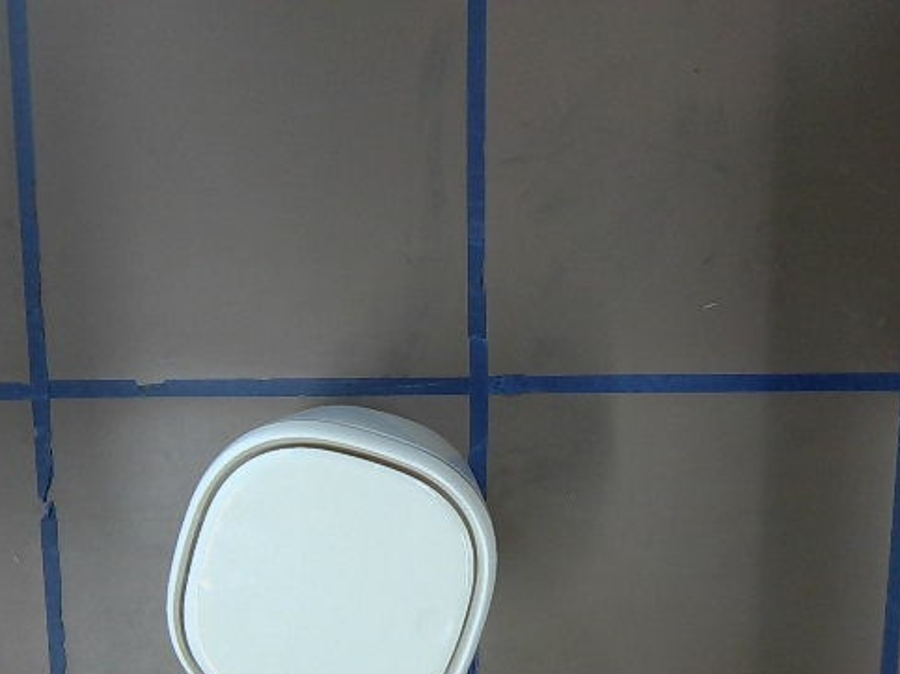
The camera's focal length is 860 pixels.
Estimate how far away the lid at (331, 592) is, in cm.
35.3
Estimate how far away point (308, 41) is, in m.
0.448
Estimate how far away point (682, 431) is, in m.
0.477
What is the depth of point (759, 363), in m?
0.470
